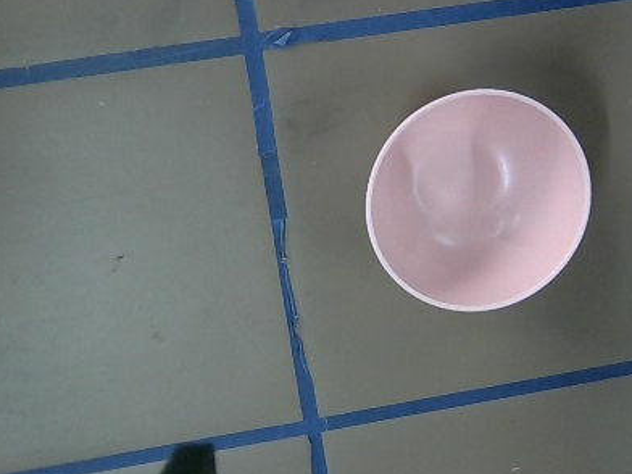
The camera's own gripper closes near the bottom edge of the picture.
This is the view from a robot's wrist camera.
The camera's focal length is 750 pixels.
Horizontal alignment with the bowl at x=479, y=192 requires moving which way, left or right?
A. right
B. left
A
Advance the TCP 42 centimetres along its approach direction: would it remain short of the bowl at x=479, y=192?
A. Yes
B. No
B
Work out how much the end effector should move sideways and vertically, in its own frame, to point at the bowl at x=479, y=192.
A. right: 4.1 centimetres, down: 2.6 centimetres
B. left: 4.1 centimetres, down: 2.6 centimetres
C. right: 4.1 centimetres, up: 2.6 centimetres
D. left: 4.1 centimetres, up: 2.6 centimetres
C
